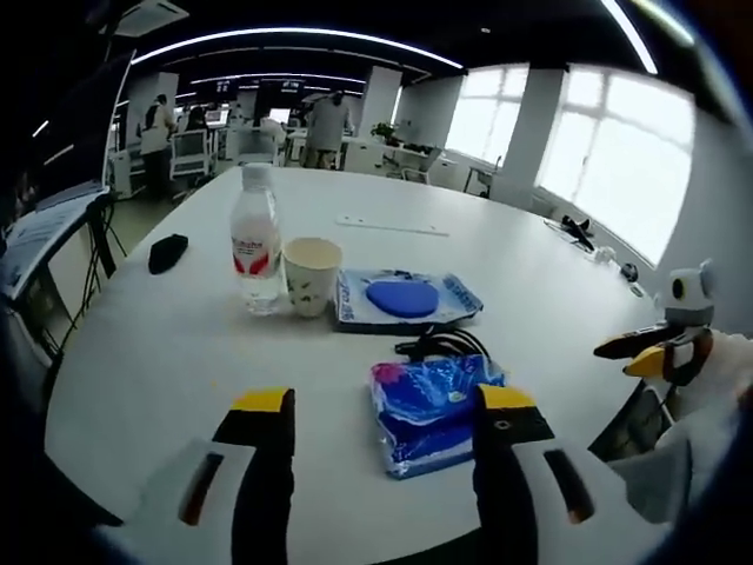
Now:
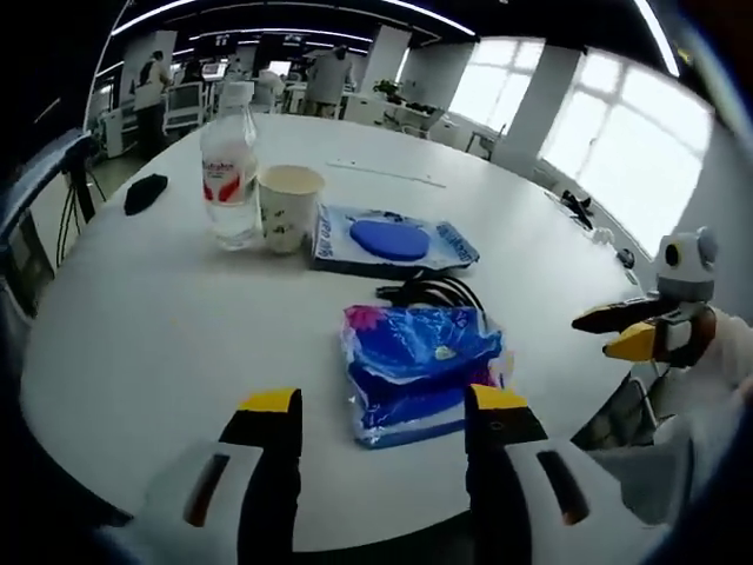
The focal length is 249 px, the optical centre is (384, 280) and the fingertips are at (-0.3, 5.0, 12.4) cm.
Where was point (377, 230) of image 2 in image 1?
[390, 290]
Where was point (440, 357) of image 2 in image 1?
[453, 400]
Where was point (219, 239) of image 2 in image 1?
[248, 305]
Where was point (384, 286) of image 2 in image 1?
[401, 343]
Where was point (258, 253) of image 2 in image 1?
[286, 317]
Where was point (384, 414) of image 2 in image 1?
[410, 450]
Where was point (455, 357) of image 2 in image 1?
[466, 399]
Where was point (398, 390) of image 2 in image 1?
[420, 430]
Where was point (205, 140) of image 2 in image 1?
[233, 218]
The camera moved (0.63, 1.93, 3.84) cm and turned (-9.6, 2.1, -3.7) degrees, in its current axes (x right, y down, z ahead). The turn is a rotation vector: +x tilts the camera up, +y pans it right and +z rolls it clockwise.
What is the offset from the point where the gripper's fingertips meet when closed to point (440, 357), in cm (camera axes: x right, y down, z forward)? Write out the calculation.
In image 1: (453, 400)
Lens distortion: too large to triangulate
Depth ≈ 18.2 cm
Right of the camera ≈ 4.4 cm
Down from the camera ≈ 5.9 cm
From the fingertips = (right, down, depth) - fingertips = (4.4, 5.9, 18.2) - (-0.3, 5.0, 12.4) = (4.7, 0.9, 5.8) cm
Between the fingers? no
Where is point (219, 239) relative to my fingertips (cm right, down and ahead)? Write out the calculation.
In image 1: (248, 305)
Lens distortion: too large to triangulate
Depth ≈ 22.3 cm
Right of the camera ≈ -17.8 cm
Down from the camera ≈ -4.4 cm
From the fingertips = (right, down, depth) - fingertips = (-17.8, -4.4, 22.3) - (-0.3, 5.0, 12.4) = (-17.5, -9.4, 9.9) cm
Between the fingers? no
